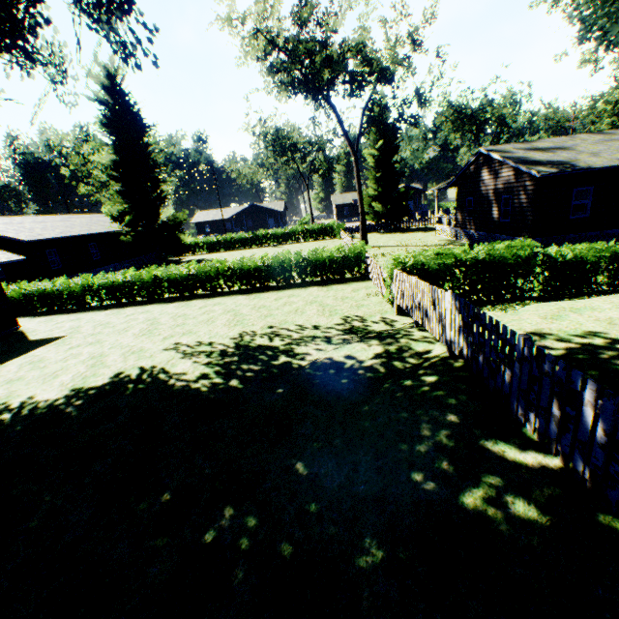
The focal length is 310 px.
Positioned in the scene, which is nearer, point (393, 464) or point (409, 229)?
point (393, 464)

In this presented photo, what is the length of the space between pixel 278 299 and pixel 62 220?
29460 mm

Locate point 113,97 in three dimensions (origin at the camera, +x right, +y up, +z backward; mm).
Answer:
(-19538, 21178, -30875)

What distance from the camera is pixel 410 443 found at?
14.5 feet

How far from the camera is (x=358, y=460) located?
4.45 metres

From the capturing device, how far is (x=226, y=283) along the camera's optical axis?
736 inches

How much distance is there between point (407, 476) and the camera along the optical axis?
3.90 metres

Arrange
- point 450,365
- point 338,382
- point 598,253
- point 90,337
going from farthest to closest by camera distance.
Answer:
point 90,337 → point 598,253 → point 338,382 → point 450,365

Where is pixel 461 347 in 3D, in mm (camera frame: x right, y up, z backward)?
(2957, -742, -6008)

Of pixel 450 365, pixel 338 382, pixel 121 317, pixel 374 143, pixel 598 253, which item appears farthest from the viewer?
pixel 374 143

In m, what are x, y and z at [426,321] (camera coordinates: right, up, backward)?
(3.04, -0.32, -8.07)

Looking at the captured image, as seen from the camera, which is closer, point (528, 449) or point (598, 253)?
point (528, 449)

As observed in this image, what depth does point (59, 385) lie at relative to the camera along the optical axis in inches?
376

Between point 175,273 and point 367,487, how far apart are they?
1799 cm

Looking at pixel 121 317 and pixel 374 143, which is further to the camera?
pixel 374 143

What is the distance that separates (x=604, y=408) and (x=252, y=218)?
73096 mm

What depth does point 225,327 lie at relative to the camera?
12.8m

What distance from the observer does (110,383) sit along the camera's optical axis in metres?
9.27

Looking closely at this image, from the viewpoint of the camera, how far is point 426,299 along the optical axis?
788cm

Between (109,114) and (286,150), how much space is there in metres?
34.0

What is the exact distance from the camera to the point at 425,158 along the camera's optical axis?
247 feet

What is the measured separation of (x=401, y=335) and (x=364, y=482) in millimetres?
5571

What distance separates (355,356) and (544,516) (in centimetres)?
532
